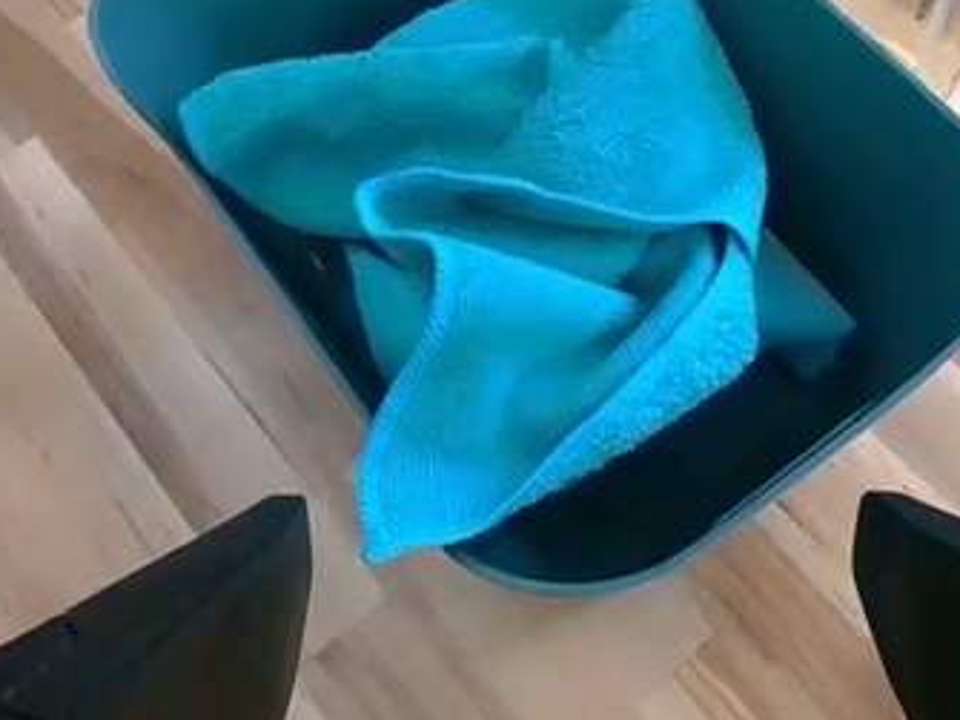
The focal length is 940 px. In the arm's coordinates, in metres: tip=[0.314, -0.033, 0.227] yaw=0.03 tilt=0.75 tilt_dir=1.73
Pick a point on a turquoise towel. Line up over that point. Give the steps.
Turquoise towel: pixel (548, 233)
Going straight down, the gripper lands at: (623, 678)
Gap right in the image ≈ -0.014 m
Gap up in the image ≈ 0.108 m
Image right, in the arm's axes = (cos(yaw), sin(yaw)) = (cos(0.03), sin(0.03)) = (1.000, 0.030)
Image up, in the arm's axes = (-sin(yaw), cos(yaw)) = (-0.030, 1.000)
Move = gap right × image right + gap up × image up = -0.014 × (1.000, 0.030) + 0.108 × (-0.030, 1.000) = (-0.017, 0.108) m
Goal = tip + move = (0.314, -0.033) + (-0.017, 0.108) = (0.297, 0.075) m
Length of the move = √((-0.017)² + 0.108²) = 0.109 m
Lined up before the move (within 0.02 m)? 0.109 ≥ 0.02, so no
